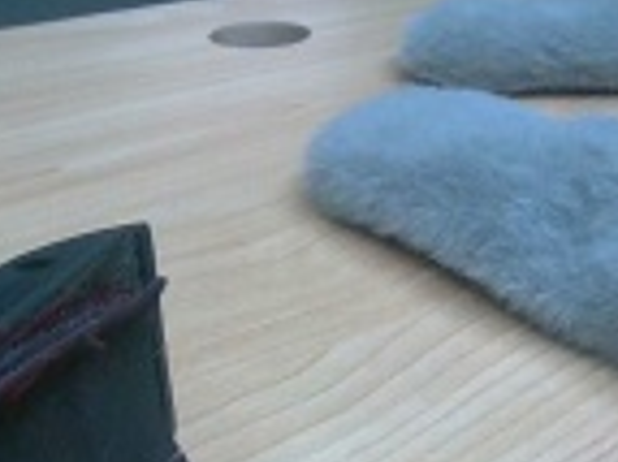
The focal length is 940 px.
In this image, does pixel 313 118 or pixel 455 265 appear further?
pixel 313 118

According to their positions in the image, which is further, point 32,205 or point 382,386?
point 32,205

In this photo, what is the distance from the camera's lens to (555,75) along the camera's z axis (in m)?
0.383

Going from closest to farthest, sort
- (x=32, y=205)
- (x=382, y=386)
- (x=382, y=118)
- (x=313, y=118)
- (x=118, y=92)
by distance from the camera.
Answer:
(x=382, y=386) < (x=382, y=118) < (x=32, y=205) < (x=313, y=118) < (x=118, y=92)

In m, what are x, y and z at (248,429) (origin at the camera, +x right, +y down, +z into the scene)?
(-0.012, 0.043, 0.213)

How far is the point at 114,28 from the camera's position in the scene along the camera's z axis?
521 mm

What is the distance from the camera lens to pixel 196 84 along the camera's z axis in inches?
16.86

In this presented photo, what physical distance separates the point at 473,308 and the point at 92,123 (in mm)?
197

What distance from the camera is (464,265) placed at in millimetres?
257

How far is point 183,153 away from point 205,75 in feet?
0.303

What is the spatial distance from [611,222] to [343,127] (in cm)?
10.1

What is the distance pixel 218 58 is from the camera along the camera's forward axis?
463 millimetres

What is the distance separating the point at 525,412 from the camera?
0.681 feet

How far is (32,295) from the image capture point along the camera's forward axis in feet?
0.263

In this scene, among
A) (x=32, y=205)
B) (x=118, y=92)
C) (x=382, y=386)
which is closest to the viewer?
(x=382, y=386)

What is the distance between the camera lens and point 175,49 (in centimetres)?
47.9

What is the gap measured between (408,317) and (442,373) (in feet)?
0.088

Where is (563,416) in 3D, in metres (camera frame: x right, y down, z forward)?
(0.057, 0.042, 0.205)

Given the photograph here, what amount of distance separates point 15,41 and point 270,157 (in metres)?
0.209

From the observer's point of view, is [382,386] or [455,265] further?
[455,265]

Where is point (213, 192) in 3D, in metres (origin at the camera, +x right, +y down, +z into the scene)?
(-0.029, -0.013, 0.326)

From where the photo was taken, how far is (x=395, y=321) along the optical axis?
0.247 metres

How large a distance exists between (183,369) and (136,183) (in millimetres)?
115
